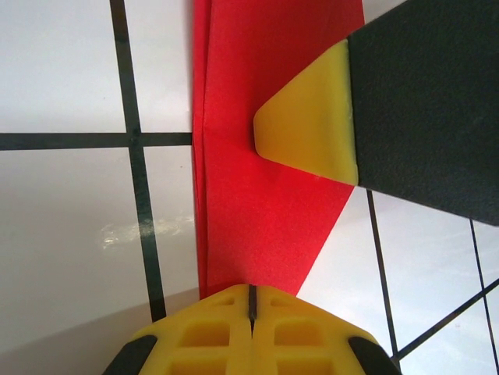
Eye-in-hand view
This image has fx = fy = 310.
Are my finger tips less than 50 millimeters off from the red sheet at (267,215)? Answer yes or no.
Yes.

